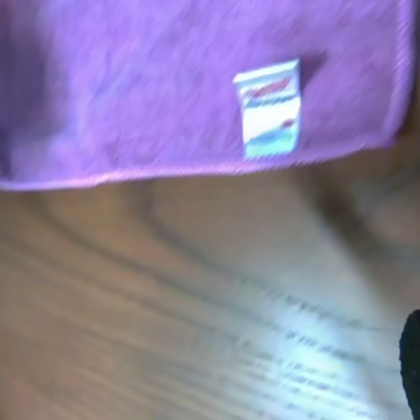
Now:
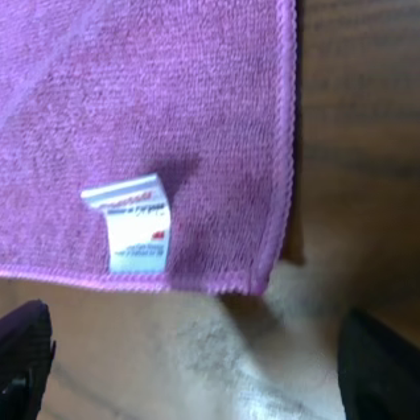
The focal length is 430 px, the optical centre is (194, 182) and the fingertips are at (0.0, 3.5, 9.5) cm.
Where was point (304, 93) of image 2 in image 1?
out of view
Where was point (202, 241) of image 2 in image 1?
[329, 121]
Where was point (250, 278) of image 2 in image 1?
[378, 137]
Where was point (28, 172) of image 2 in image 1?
[171, 85]
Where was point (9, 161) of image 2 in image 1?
[156, 76]
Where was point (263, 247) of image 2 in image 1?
[389, 114]
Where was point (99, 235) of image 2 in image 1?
[234, 130]
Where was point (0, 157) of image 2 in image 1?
[149, 73]
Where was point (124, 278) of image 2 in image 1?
[258, 160]
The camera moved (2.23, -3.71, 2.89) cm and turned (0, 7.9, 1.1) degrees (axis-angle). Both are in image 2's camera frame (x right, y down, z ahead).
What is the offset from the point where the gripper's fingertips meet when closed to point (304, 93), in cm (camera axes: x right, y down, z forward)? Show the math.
Same point in image 1: out of view, so can't triangulate
Depth ≈ 11.1 cm
Right of the camera = (x - centre x) × depth / focal length = (304 - 194) × 11.1 / 430 = 2.8 cm
Down from the camera = (y - centre y) × depth / focal length = (93 - 182) × 11.1 / 430 = -2.3 cm
From the fingertips = (right, down, depth) - fingertips = (2.8, -2.3, 11.1) - (0.0, 3.5, 9.5) = (2.8, -5.8, 1.6) cm
Between the fingers? no
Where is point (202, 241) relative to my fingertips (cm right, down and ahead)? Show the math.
Same point in image 1: (329, 121)
Lens distortion: small
Corrected for the turn = (329, 121) rotated by (0, -7.9, -1.1) degrees = (265, 121)
Disparity in y = 121 - 241 = -120 px
Pixels from centre = 121 - 182 = -61 px
Depth = (focal length × move down - pixels from centre × move ahead) / disparity = (430 × (-3.71) - (-61) × 2.89) / (-120) = (-1595.3 - (-176.29)) / (-120) = -1419.01 / (-120) = 11.8 cm
Right of the camera = (x - centre x) × depth / focal length = (202 - 194) × 11.8 / 430 = 0.2 cm
Down from the camera = (y - centre y) × depth / focal length = (241 - 182) × 11.8 / 430 = 1.6 cm
From the fingertips = (right, down, depth) - fingertips = (0.2, 1.6, 11.8) - (0.0, 3.5, 9.5) = (0.2, -1.9, 2.3) cm
Between the fingers? no
